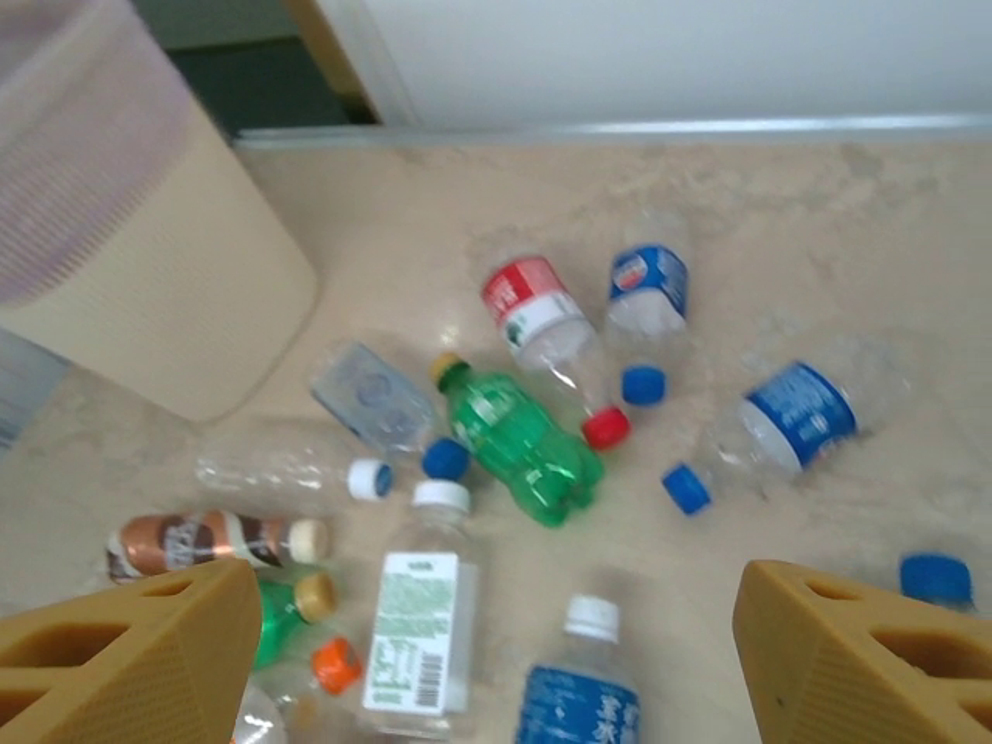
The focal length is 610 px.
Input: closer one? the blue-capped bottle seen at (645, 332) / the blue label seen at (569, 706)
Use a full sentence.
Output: For the blue-capped bottle seen at (645, 332) versus the blue label seen at (569, 706), closer to the camera is the blue label.
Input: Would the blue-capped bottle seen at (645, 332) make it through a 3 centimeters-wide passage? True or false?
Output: False
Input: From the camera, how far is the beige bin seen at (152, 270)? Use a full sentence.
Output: Along the camera's viewing axis, the beige bin seen at (152, 270) is 46.0 centimeters out.
